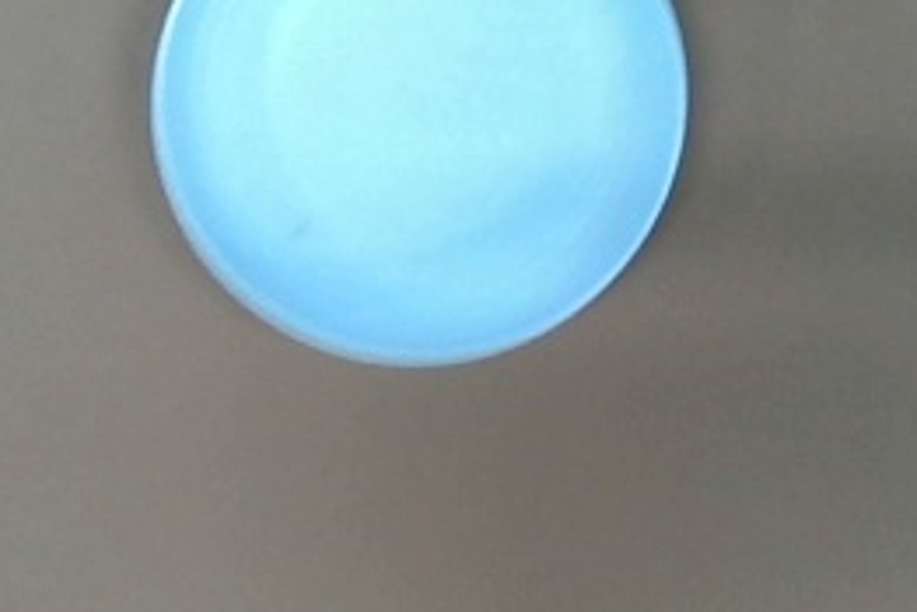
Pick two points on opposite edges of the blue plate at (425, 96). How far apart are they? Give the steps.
True size ≈ 20.1 cm
Edges: (152, 101), (687, 101)
Size in pixels = 687 − 152 = 535 px
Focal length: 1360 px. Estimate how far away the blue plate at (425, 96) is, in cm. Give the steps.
Depth = focal length × true size / size in pixels = 1360 × 20.1 / 535 = 51.1 cm
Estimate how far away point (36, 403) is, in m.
0.577
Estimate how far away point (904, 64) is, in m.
0.528
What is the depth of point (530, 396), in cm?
57.3
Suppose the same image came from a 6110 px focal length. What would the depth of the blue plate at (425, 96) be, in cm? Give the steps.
Depth = focal length × true size / size in pixels = 6110 × 20.1 / 535 = 229.6 cm
